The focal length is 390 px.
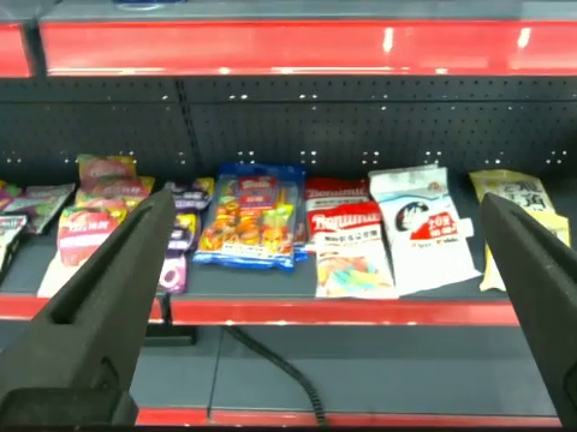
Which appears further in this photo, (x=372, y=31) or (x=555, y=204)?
(x=555, y=204)

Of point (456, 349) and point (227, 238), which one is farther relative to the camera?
point (456, 349)

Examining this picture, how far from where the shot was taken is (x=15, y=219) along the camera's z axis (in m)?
0.687

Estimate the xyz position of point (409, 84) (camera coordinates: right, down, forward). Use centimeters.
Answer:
(19.7, -21.4, 64.2)

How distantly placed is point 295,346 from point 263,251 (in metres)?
0.414

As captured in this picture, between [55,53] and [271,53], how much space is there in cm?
17.3

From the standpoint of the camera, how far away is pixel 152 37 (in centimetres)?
31.3

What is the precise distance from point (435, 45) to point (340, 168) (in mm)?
465

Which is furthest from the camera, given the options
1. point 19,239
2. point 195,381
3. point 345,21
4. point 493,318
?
point 195,381

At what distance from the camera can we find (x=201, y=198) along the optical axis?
0.723 metres

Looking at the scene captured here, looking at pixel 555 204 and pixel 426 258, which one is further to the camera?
pixel 555 204

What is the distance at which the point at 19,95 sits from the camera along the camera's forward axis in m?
0.685

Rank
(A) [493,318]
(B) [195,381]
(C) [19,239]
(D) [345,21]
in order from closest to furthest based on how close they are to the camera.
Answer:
(D) [345,21], (A) [493,318], (C) [19,239], (B) [195,381]

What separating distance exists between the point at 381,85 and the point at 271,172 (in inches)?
9.63

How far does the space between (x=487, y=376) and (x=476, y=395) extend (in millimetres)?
55

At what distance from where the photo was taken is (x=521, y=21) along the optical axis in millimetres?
296

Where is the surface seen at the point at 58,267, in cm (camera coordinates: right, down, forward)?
(-36.5, 8.1, 63.3)

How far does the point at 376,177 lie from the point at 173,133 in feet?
1.220

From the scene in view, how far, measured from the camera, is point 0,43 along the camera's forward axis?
328 mm

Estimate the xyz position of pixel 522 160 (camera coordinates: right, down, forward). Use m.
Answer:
(0.449, -0.107, 0.747)

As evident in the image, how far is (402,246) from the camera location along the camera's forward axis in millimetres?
619

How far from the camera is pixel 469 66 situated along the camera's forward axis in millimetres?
310

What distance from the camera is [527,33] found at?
299 millimetres
